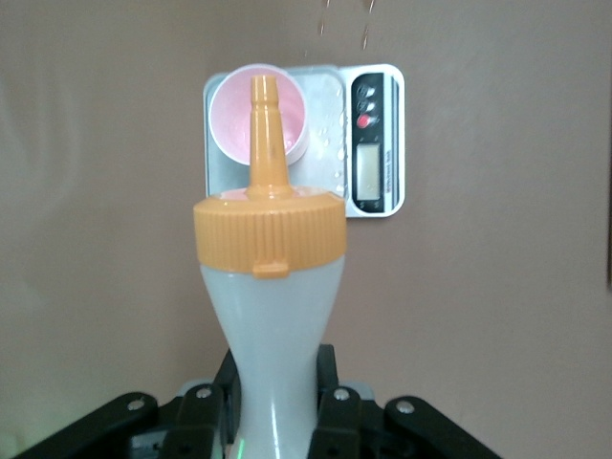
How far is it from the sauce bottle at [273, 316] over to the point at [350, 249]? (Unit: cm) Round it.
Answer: 29
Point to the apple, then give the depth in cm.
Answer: no apple visible
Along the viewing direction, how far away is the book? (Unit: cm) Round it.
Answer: book not found
